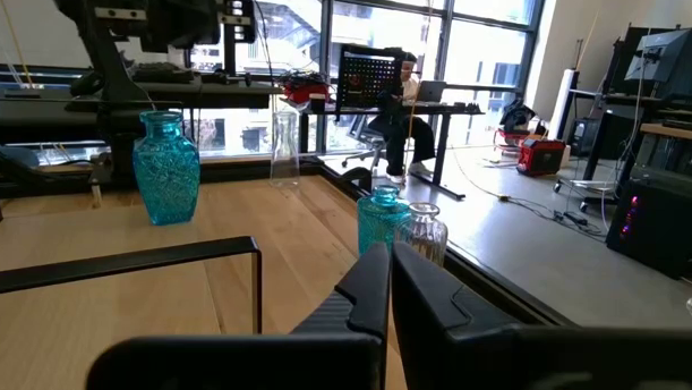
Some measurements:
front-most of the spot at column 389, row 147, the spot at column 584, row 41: the spot at column 389, row 147
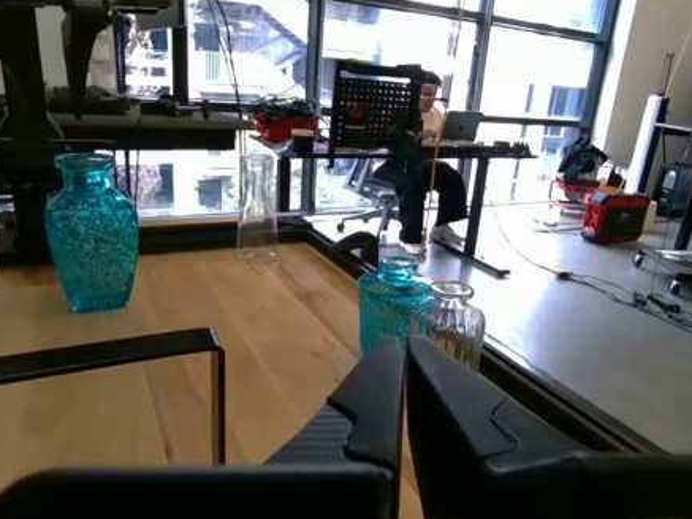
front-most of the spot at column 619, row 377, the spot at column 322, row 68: the spot at column 619, row 377
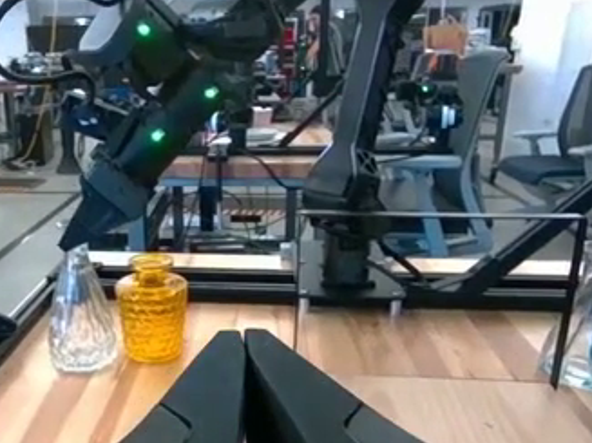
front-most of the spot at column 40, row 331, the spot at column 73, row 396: the spot at column 73, row 396
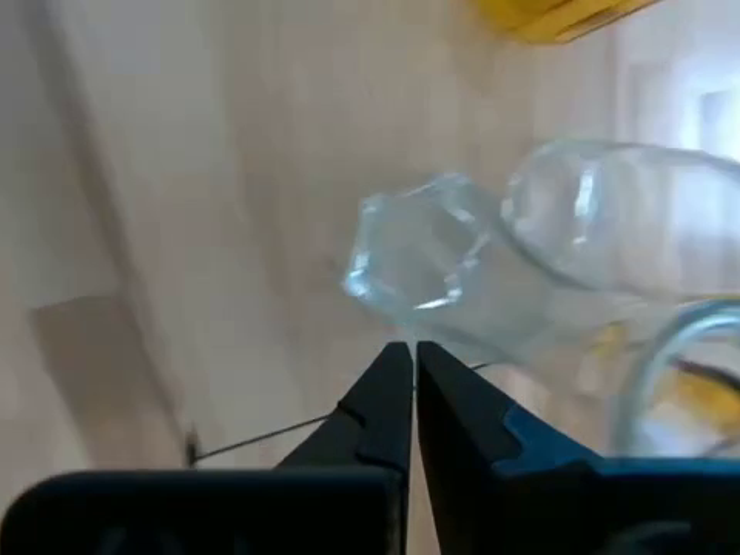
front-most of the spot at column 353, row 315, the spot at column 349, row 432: the spot at column 349, row 432
